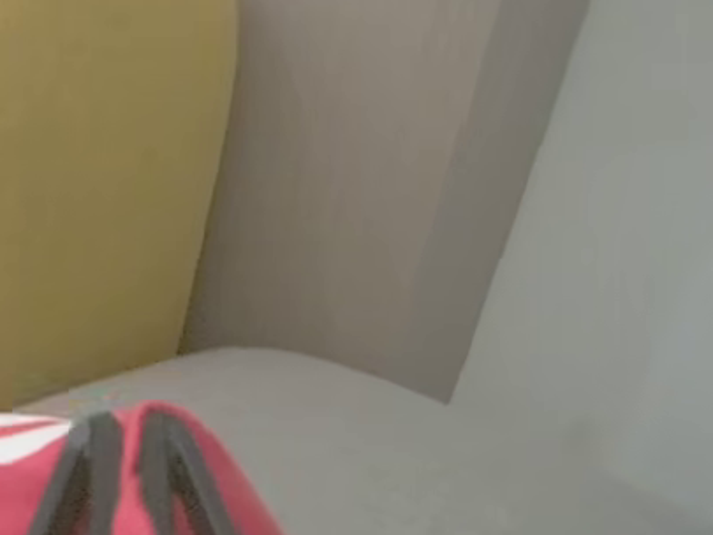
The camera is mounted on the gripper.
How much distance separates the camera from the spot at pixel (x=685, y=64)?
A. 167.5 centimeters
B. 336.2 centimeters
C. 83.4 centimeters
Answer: C
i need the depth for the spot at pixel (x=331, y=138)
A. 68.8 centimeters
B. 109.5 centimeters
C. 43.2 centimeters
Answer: A
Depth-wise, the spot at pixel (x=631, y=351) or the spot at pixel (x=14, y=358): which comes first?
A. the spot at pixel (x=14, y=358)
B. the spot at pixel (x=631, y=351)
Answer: A
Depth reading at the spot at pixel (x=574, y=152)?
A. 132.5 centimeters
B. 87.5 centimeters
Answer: B
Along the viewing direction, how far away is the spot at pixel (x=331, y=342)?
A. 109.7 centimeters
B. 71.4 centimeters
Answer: B
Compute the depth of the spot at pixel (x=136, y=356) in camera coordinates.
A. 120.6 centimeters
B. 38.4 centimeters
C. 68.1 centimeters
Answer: C
